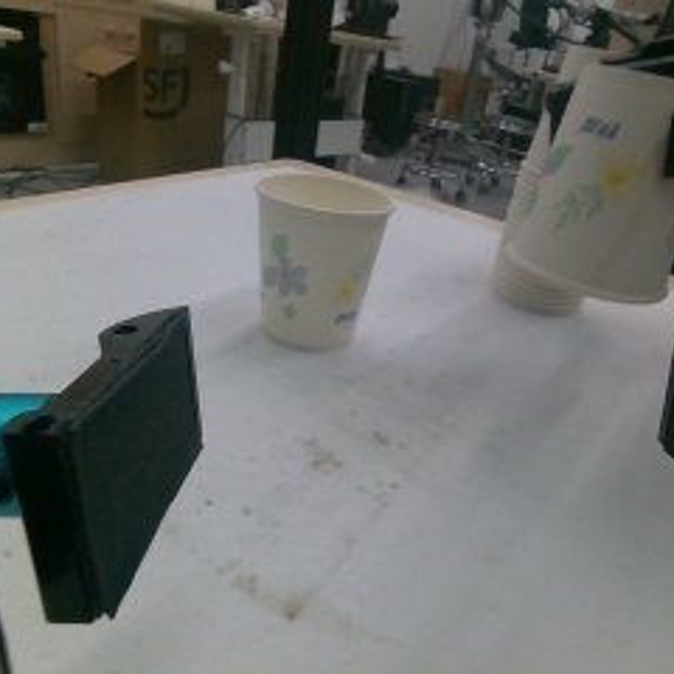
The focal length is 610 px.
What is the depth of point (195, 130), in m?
2.550
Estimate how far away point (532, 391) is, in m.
0.336
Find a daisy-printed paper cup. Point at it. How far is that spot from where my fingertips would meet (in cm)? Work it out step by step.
Where the fingertips would meet: pixel (428, 376), depth ≈ 11.4 cm
Daisy-printed paper cup: pixel (596, 237), depth ≈ 23.2 cm
Ahead = object depth - fingertip depth = 23.2 - 11.4 = 11.8 cm
Right of the fingertips ≈ 7.4 cm
Down from the fingertips ≈ -4.5 cm
Total distance = √(ahead² + right² + down²) = √(11.8² + 7.4² + (-4.5)²) = 14.6 cm
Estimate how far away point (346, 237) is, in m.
0.298
